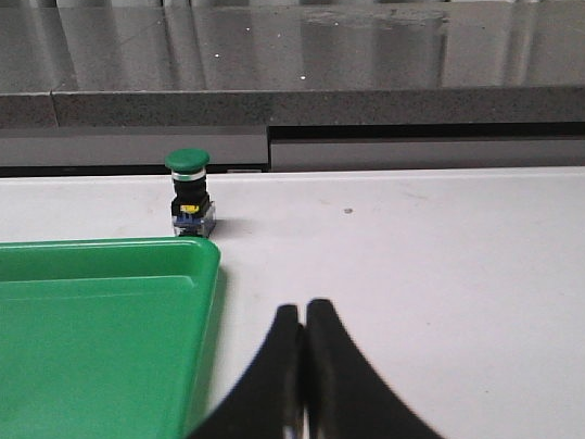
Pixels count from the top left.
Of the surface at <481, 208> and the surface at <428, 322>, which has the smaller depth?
surface at <428, 322>
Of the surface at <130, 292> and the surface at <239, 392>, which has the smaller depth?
surface at <239, 392>
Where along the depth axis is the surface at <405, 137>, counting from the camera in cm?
60.2
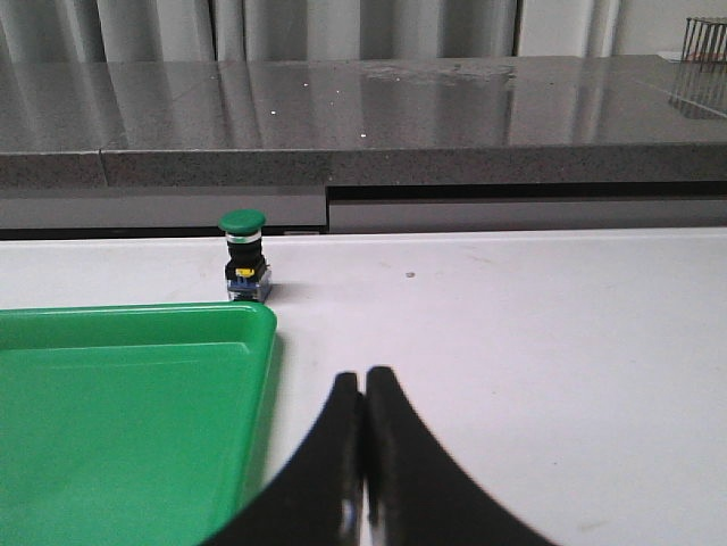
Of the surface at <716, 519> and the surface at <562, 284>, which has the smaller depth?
surface at <716, 519>
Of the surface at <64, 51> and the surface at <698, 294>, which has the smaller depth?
surface at <698, 294>
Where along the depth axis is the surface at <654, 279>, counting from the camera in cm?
51.5
